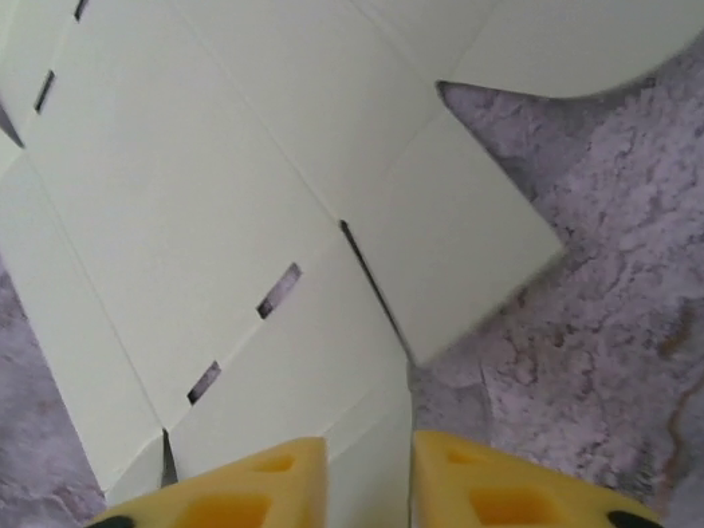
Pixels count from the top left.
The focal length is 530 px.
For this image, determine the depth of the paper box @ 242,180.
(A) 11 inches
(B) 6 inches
(B)
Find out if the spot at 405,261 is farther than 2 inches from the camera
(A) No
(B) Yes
(B)
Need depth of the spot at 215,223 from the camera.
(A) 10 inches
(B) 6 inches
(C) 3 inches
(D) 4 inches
(B)
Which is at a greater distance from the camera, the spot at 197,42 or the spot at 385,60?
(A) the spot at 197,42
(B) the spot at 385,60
(A)
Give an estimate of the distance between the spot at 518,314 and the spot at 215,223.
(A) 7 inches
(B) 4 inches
(B)
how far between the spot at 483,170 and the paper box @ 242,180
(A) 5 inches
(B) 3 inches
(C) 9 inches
(B)
